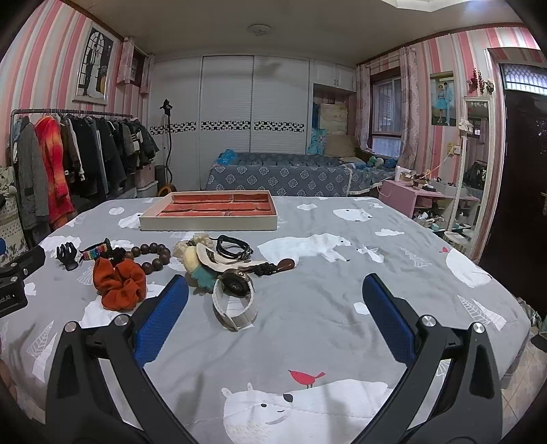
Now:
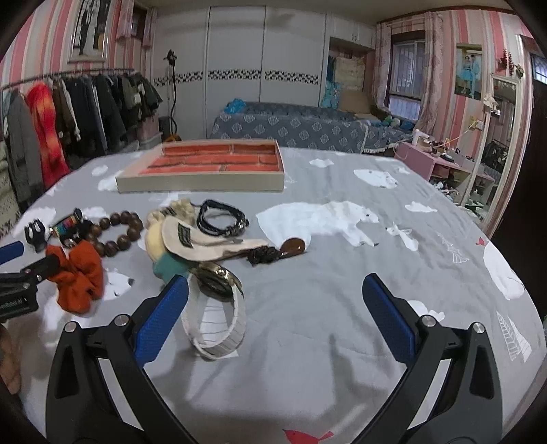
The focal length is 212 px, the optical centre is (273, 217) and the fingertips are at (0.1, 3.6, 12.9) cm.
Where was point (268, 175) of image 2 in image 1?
[264, 218]
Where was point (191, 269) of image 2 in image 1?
[218, 276]
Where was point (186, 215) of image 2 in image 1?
[207, 245]
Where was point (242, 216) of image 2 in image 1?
[248, 246]
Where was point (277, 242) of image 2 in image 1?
[274, 261]
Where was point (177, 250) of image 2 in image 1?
[209, 264]
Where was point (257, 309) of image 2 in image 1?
[264, 300]
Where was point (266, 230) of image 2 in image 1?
[266, 255]
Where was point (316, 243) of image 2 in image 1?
[303, 261]
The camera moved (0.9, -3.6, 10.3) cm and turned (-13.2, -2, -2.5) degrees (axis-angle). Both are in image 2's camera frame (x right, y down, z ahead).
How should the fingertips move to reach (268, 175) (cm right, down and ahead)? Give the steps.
In image 1: (264, 218)
Lens distortion: small
With the camera's turn undone = (264, 218) rotated by (13.2, 2, 2.5) degrees = (272, 168)
Disparity in y = 168 - 175 = -7 px, too small to triangulate
Estimated depth ≈ 34.9 cm
Right of the camera = (x - centre x) × depth / focal length = (268 - 273) × 34.9 / 212 = -0.8 cm
Down from the camera = (y - centre y) × depth / focal length = (175 - 217) × 34.9 / 212 = -6.9 cm
Offset = (right, down, depth) - fingertips = (-0.8, -6.9, 34.9) - (0.1, 3.6, 12.9) = (-0.9, -10.5, 22.0) cm
Between the fingers? no
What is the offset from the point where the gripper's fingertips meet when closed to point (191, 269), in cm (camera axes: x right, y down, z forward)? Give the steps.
In image 1: (218, 276)
Lens distortion: small
With the camera's turn undone = (218, 276) rotated by (13.2, 2, 2.5) degrees = (226, 223)
Disparity in y = 223 - 269 = -46 px
Pixels from centre = 223 - 217 = 6 px
Depth = (focal length × move down - pixels from centre × move ahead) / disparity = (212 × (-3.6) - 6 × 10.3) / (-46) = (-763.2 - 61.8) / (-46) = -825 / (-46) = 17.9 cm
Right of the camera ≈ -7.4 cm
Down from the camera ≈ 4.8 cm
Offset = (right, down, depth) - fingertips = (-7.4, 4.8, 17.9) - (0.1, 3.6, 12.9) = (-7.5, 1.2, 5.0) cm
Between the fingers? no
